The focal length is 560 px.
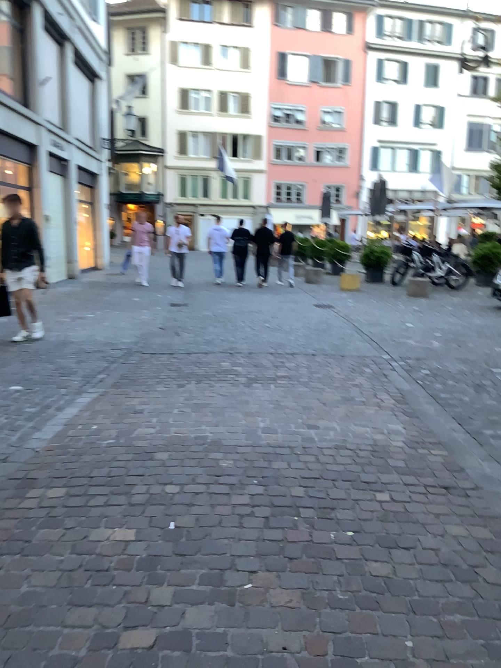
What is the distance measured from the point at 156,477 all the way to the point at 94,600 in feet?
3.42

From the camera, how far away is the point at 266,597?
2.00 metres

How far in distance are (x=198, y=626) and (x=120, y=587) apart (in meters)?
0.37

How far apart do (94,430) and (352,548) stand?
209cm

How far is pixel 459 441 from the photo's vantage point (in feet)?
12.1

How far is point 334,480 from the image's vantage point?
9.77ft

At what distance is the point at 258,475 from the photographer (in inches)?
119

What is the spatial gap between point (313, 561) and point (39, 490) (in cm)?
151

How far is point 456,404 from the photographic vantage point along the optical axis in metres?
4.52

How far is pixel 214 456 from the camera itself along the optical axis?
3293 mm

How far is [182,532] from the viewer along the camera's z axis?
2432 mm

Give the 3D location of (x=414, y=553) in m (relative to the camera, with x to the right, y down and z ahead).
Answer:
(0.68, 0.94, 2.31)

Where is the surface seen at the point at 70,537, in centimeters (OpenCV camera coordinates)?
(-77, 91, 241)

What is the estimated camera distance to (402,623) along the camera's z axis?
1.88m

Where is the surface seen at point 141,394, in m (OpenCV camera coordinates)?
(-0.90, 0.56, 4.60)

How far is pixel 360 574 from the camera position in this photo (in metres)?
2.15
